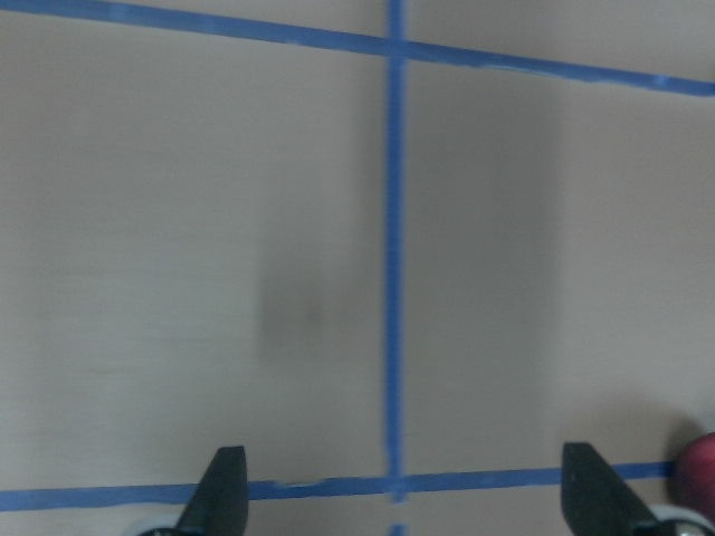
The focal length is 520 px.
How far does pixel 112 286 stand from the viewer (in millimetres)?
262

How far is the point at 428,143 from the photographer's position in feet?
0.95

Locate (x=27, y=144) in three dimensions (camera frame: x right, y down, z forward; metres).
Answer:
(-0.163, -0.062, 0.253)

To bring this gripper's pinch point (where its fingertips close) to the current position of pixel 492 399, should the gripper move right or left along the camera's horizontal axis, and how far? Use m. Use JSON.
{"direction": "right", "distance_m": 0.064}

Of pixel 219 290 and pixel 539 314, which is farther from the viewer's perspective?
pixel 539 314

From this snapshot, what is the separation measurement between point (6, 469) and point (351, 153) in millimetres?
237

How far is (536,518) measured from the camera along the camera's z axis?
0.31 m

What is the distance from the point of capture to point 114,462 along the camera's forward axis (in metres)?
0.26

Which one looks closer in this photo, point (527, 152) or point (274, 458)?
point (274, 458)

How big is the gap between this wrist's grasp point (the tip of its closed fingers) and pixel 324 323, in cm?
12.9

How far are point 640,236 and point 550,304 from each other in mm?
72

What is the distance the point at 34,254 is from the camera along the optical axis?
0.26 m

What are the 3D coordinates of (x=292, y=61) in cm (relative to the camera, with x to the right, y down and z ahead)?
(-3.6, -11.1, 27.5)

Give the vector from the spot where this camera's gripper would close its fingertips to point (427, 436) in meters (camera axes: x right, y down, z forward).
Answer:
(0.025, 0.037, 0.133)

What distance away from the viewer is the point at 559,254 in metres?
0.30

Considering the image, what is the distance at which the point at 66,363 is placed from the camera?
259mm

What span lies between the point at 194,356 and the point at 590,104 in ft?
0.88

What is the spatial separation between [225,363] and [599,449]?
0.744 ft

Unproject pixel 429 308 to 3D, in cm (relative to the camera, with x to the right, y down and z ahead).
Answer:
(3.9, 2.2, 29.2)

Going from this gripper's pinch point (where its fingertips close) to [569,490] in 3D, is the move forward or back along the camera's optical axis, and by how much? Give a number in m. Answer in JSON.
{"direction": "back", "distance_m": 0.021}

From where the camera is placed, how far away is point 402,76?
0.940 feet

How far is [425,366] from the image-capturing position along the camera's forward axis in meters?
0.29

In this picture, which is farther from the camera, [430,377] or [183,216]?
[430,377]

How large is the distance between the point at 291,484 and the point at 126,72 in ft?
0.76

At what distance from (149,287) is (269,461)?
112mm
